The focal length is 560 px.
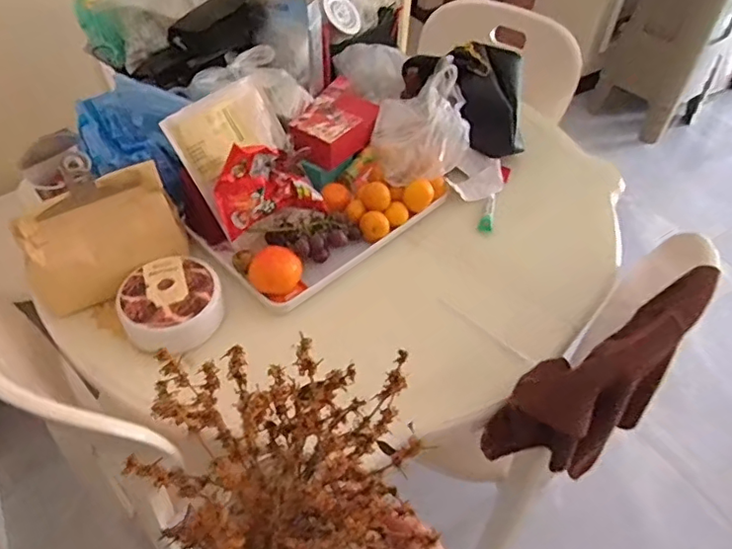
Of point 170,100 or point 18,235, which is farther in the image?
point 170,100

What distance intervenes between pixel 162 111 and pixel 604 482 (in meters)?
1.287

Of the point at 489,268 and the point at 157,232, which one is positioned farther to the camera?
the point at 489,268

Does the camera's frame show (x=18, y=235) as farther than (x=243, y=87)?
No

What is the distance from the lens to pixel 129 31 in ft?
3.214

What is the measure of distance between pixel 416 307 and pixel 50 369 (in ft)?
1.833

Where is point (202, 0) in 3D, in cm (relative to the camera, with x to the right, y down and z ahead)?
(-31.1, -51.6, 102.3)

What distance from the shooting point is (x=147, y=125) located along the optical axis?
2.819ft

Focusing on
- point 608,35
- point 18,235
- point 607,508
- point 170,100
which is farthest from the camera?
point 608,35

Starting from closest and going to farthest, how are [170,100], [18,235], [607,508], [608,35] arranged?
[18,235]
[170,100]
[607,508]
[608,35]

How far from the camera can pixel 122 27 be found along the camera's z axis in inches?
38.39

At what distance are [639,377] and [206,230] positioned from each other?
0.635m

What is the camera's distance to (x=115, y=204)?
75.7cm

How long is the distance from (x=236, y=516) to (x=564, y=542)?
1.211 meters

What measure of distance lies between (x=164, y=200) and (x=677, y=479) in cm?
136.5

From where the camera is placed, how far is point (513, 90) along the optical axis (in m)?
1.014

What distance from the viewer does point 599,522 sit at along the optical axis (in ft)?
4.411

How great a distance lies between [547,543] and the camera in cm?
137.6

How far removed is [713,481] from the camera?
1421mm

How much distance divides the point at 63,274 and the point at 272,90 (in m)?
0.448

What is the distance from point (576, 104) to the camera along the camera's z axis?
2459 mm

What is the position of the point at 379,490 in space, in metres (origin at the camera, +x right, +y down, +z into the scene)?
(0.010, 0.173, 0.454)

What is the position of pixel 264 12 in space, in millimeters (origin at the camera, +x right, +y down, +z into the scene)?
(-180, -459, 958)
